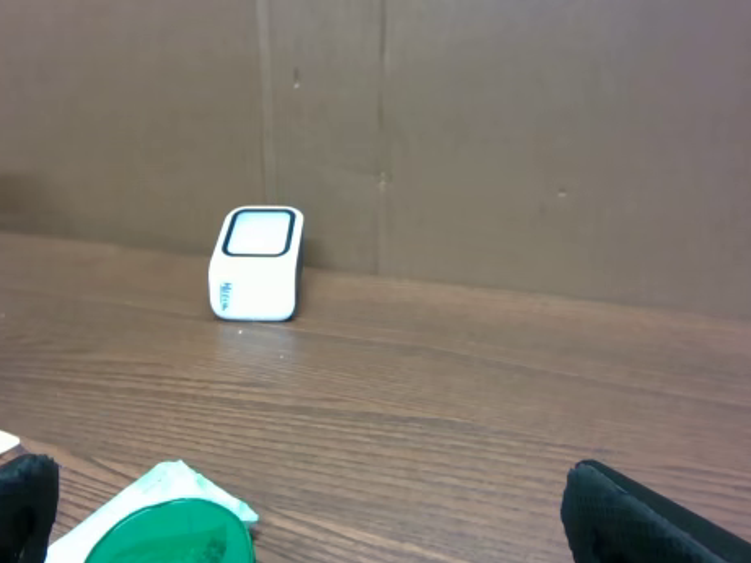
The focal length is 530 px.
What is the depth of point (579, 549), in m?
0.090
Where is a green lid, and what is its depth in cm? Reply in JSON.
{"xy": [178, 544], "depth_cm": 20.9}
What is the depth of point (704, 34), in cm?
45.1
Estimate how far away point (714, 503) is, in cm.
32.1
